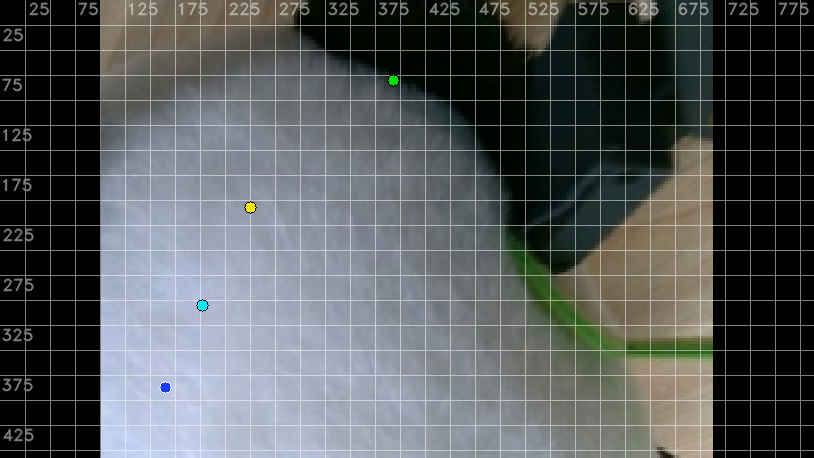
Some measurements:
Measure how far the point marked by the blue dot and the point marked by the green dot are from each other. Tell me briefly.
About 0.054 metres apart.
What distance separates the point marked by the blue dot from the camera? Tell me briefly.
Close to 0.074 metres.
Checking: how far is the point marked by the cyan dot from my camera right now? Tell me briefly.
Estimated at 0.073 metres.
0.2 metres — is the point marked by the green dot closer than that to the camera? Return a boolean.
True
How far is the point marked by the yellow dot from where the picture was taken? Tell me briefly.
0.075 metres from the camera.
